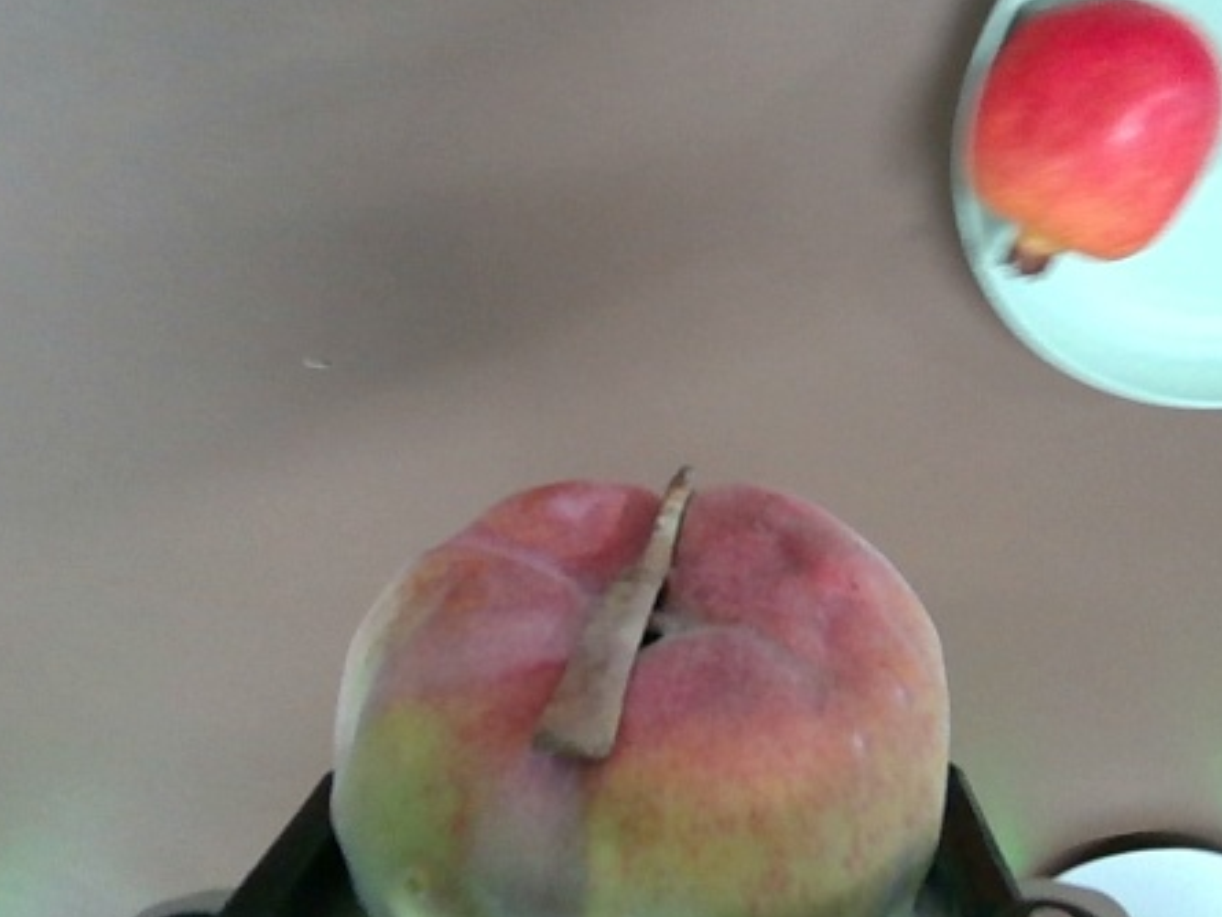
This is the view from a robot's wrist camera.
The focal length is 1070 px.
Question: Depth to the pomegranate, please.
a) 123.7 centimeters
b) 251.9 centimeters
c) 29.9 centimeters
d) 60.8 centimeters
Answer: c

Question: Estimate the distance that separates the peach located at x=646, y=750 and the pomegranate located at x=1094, y=127.
a) 24.6 centimeters
b) 82.7 centimeters
c) 45.1 centimeters
Answer: a

Question: For my lab report, what is the width of the pomegranate?
a) 28.4 centimeters
b) 13.8 centimeters
c) 6.7 centimeters
d) 58.3 centimeters
Answer: c

Question: how far away is the peach from the camera in this shot
a) 11.6 centimeters
b) 8.2 centimeters
c) 23.0 centimeters
d) 16.3 centimeters
Answer: a

